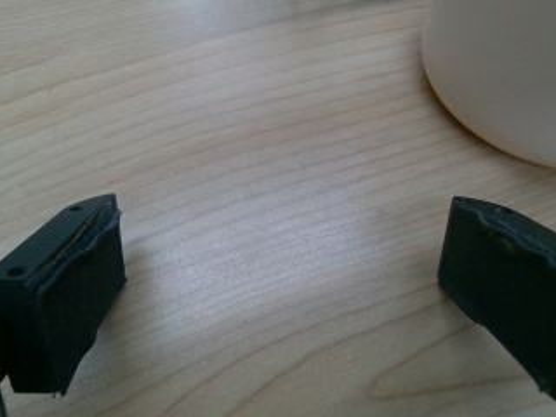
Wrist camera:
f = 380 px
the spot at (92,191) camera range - 11 cm
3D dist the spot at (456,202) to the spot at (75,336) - 8 cm
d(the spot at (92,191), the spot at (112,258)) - 4 cm
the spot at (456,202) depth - 9 cm
